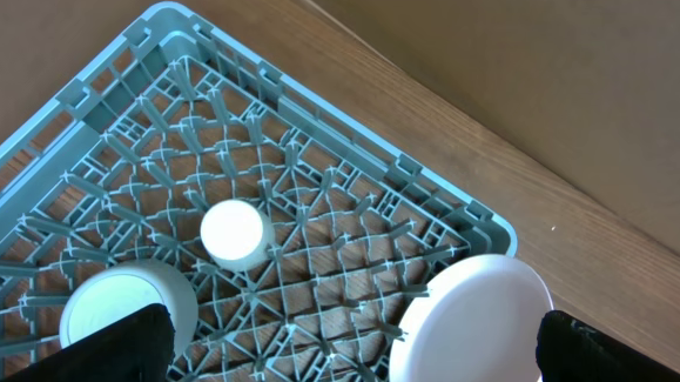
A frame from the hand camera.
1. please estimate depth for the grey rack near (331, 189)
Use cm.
approximately 49.6 cm
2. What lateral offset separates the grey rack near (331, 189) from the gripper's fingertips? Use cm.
left: 3.3 cm
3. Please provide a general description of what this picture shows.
The picture shows a blue-grey plastic rack with rows of upright prongs on a wooden surface, holding several white rounded items, with two black gripper fingers visible at the lower edge.
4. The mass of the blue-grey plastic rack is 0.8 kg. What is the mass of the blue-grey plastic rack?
The mass of the blue-grey plastic rack is 0.8 kg.
